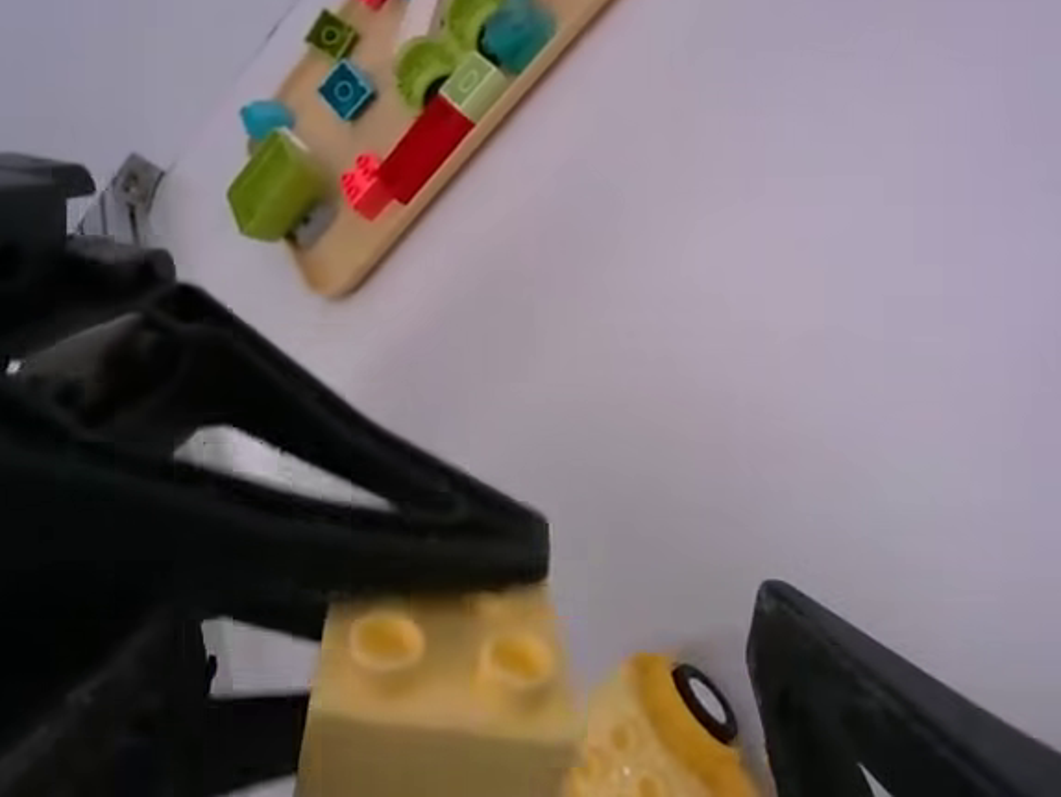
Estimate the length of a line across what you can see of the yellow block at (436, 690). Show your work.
Actual size ~ 2.9 cm
Edge pixels: (311, 690), (570, 690)
Size in pixels = 570 - 311 = 259 px
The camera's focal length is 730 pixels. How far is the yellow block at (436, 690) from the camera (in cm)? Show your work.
Distance from the camera = focal length * actual size / size in pixels = 730 * 2.9 / 259 = 8.2 cm
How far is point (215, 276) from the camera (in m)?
0.60
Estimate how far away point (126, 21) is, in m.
0.67
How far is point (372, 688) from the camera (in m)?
0.08
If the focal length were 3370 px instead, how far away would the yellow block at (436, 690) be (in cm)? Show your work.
Distance from the camera = focal length * actual size / size in pixels = 3370 * 2.9 / 259 = 37.7 cm
